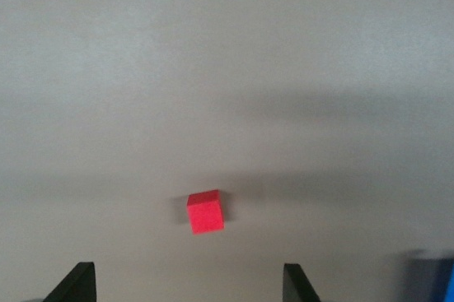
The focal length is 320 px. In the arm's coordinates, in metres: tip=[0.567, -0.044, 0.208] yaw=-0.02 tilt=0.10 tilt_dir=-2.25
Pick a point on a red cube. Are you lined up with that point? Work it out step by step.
Red cube: at (204, 209)
Where the gripper would land: (210, 195)
Gap right in the picture ≈ -0.006 m
Gap up in the picture ≈ -0.012 m
Picture right, in the arm's axes = (cos(yaw), sin(yaw)) = (cos(-0.02), sin(-0.02)) = (1.000, -0.020)
Picture up, in the arm's axes = (-sin(yaw), cos(yaw)) = (0.020, 1.000)
Move = gap right × picture right + gap up × picture up = -0.006 × (1.000, -0.020) + (-0.012) × (0.020, 1.000) = (-0.006, -0.012) m
New position = tip + move = (0.567, -0.044) + (-0.006, -0.012) = (0.561, -0.056) m
Length of the move = √((-0.006)² + (-0.012)²) = 0.013 m
Lined up (within 0.02 m)? 0.013 < 0.02, so yes
